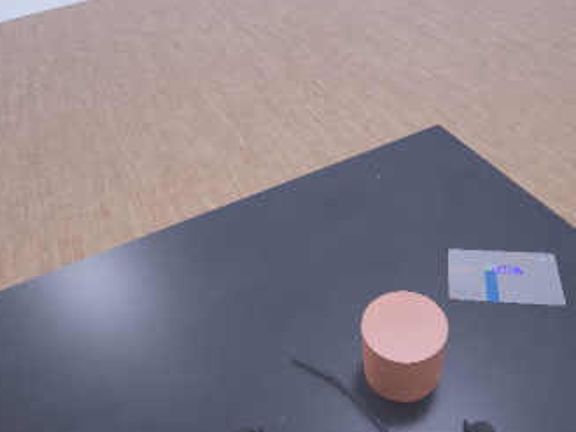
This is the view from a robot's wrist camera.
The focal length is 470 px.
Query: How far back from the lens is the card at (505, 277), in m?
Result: 0.361 meters.
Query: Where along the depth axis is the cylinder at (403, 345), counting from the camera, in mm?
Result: 273 millimeters.
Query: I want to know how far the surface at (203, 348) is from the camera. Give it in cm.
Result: 35.7 centimeters.
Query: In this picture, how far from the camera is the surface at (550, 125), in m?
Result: 2.021 meters.
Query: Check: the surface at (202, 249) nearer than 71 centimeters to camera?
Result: Yes.
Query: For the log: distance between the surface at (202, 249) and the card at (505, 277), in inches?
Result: 10.5 inches.
